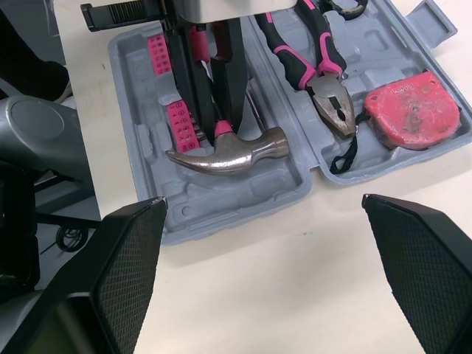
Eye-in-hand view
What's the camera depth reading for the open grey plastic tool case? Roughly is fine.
210mm
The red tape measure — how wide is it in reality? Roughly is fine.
59mm
